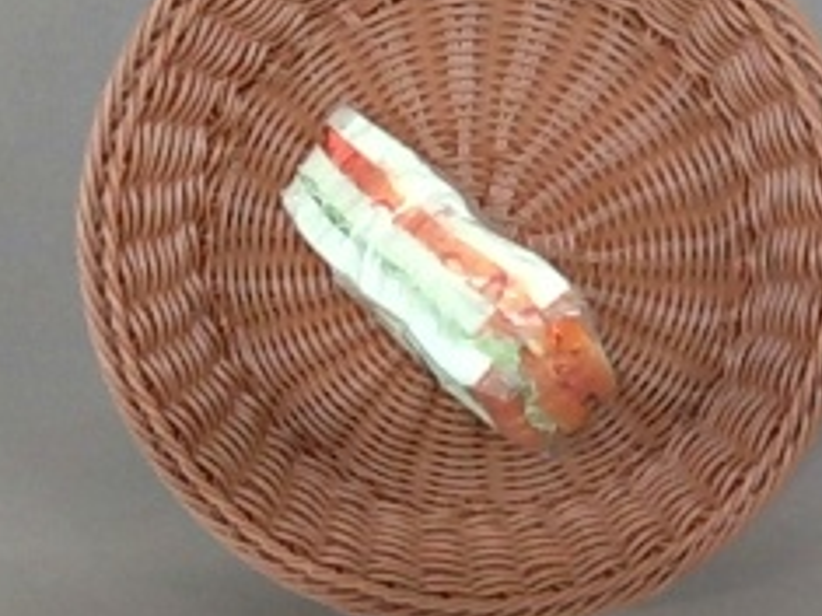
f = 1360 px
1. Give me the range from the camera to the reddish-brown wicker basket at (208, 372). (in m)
0.543 m.
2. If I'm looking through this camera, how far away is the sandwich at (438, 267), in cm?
45.0 cm.
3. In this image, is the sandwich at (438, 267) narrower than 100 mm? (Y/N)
Y.
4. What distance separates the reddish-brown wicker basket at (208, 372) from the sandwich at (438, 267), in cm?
13.9 cm.
